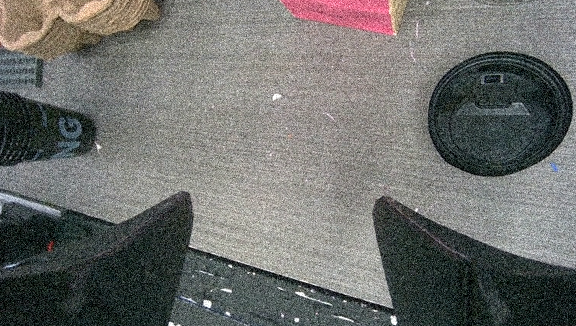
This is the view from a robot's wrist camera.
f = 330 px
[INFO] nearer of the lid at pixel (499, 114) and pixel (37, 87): The lid at pixel (499, 114)
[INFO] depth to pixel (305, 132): 35.0 centimeters
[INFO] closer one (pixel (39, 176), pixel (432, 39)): Pixel (432, 39)
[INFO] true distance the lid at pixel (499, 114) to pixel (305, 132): 17.4 centimeters
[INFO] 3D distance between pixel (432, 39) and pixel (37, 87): 56.1 centimeters
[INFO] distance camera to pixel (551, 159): 26.9 centimeters
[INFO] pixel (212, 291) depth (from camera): 39.3 centimeters
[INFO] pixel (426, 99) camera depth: 30.6 centimeters
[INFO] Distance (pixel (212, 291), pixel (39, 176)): 35.0 centimeters
